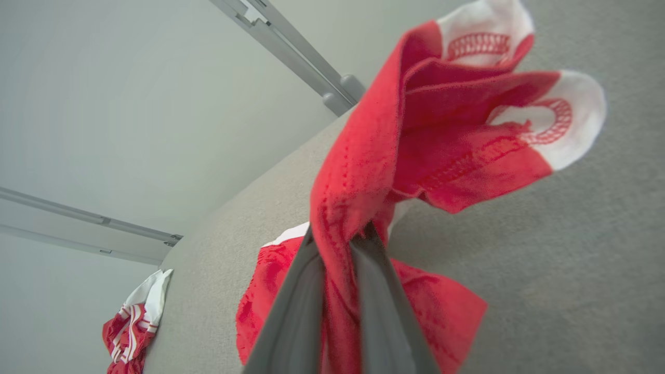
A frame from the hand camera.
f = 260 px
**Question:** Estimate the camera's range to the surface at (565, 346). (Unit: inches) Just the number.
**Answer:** 4.9

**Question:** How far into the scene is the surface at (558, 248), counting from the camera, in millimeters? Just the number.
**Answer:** 143

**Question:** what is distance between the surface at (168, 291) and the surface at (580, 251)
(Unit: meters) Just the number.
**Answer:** 0.634

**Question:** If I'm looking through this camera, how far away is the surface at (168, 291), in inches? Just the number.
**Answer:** 20.4

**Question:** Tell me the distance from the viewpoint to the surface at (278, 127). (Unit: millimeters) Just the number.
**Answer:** 682

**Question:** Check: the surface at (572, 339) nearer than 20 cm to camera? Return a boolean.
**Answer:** true

